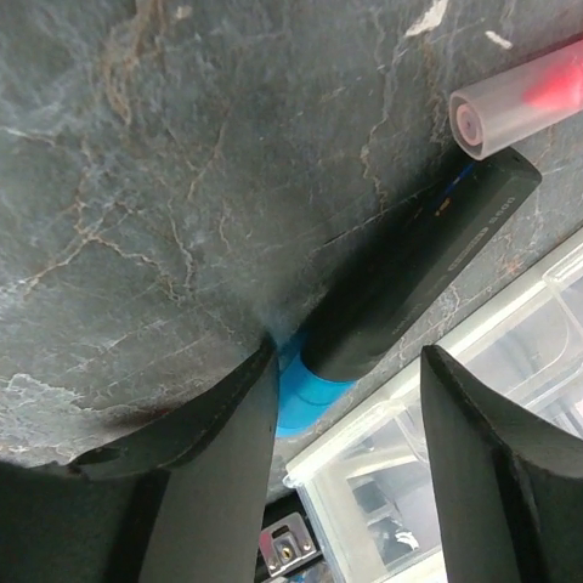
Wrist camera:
Would a block dropped immediately to the image-right of the pink marker at (532, 96) crowd the space between the pink marker at (532, 96) and the blue-capped marker at (372, 306)?
No.
Would it be wrong to deny that the pink marker at (532, 96) is to the right of the blue-capped marker at (372, 306), from the camera's perspective?
Yes.
With a gradient filter shading the lower part of the frame, which of the pink marker at (532, 96) or the blue-capped marker at (372, 306) receives heavier shading?
The blue-capped marker.
